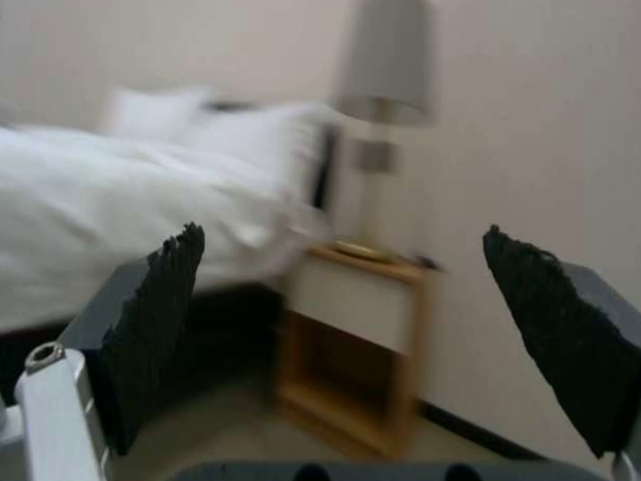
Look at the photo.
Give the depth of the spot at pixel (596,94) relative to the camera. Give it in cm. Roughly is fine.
Somewhere near 105 cm.

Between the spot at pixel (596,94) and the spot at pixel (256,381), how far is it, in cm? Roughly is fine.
~131 cm

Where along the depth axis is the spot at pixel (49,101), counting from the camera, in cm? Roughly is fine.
It's roughly 250 cm from the lens.

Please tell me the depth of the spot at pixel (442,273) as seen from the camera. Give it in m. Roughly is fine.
Roughly 1.23 m from the viewpoint.

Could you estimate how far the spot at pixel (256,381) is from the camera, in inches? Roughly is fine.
It's 48 in away.

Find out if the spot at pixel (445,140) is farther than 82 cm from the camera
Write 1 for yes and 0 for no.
1

